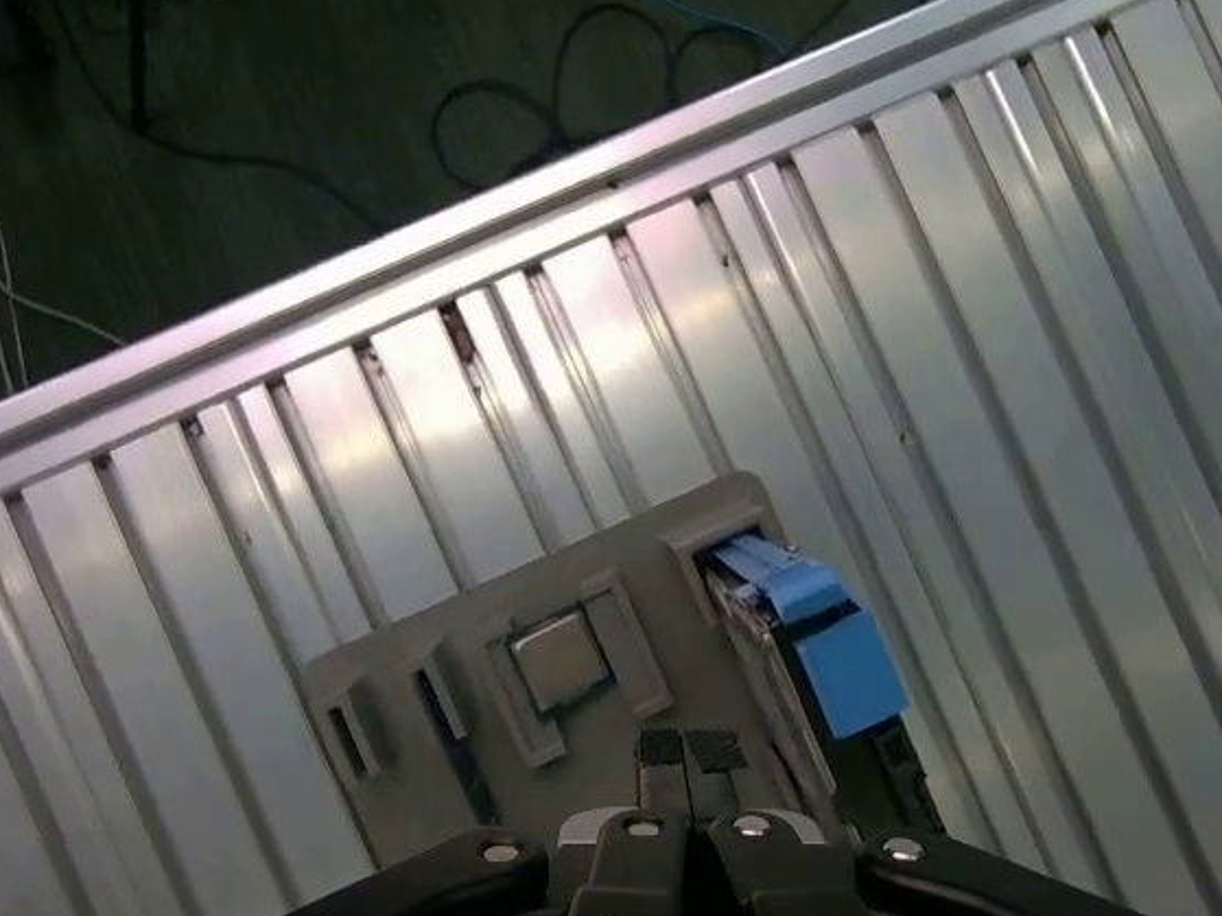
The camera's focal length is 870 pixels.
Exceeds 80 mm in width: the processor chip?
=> No
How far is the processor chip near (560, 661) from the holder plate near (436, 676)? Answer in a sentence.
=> The vector from the processor chip to the holder plate has a length of 50 mm.
